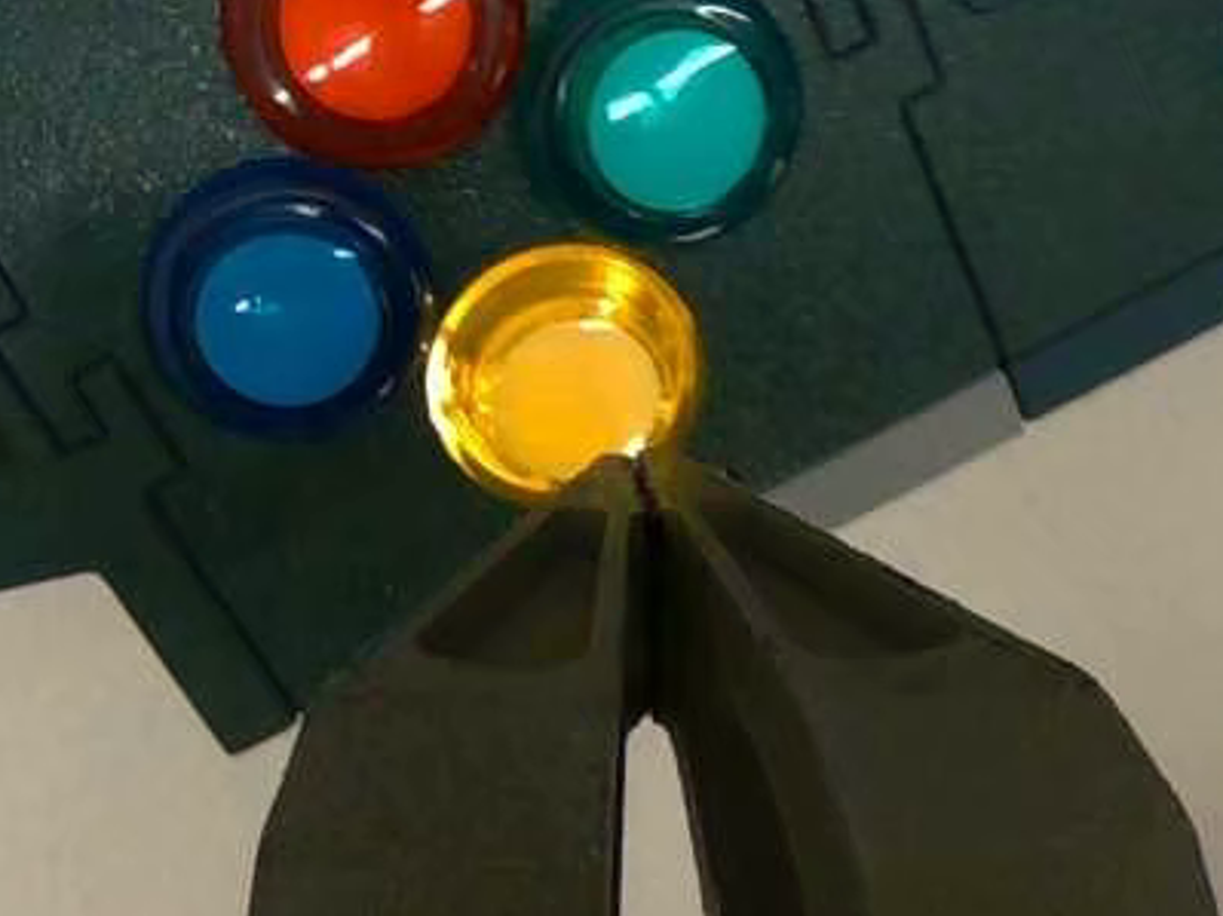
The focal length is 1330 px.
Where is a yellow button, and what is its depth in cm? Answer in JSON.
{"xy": [562, 369], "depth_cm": 15.3}
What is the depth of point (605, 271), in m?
0.154
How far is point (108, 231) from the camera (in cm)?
14.8
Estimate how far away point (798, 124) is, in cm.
15.4
